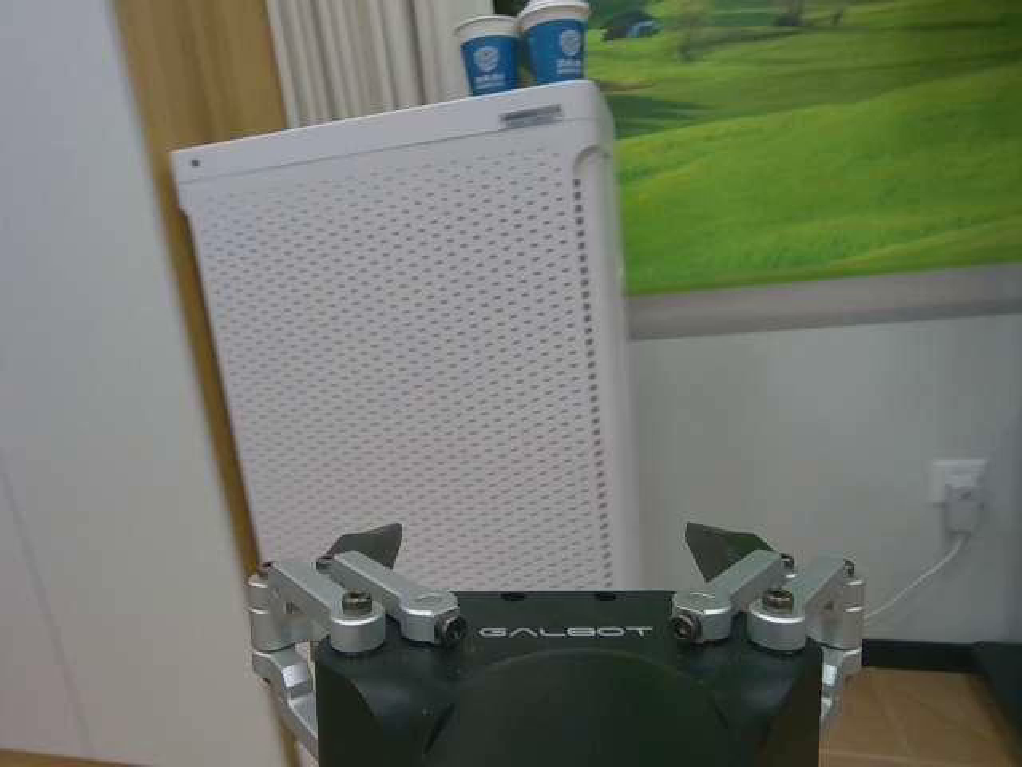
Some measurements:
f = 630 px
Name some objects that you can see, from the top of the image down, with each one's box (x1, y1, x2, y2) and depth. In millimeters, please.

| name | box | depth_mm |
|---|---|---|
| white curtain | [267, 0, 493, 126] | 1082 |
| blue paper cup | [519, 0, 591, 85] | 777 |
| green landscape picture | [586, 0, 1022, 294] | 1083 |
| blue paper cup | [455, 16, 519, 96] | 807 |
| white air purifier | [174, 81, 640, 590] | 794 |
| white wall socket | [929, 459, 988, 505] | 1139 |
| white power plug | [931, 459, 987, 534] | 1127 |

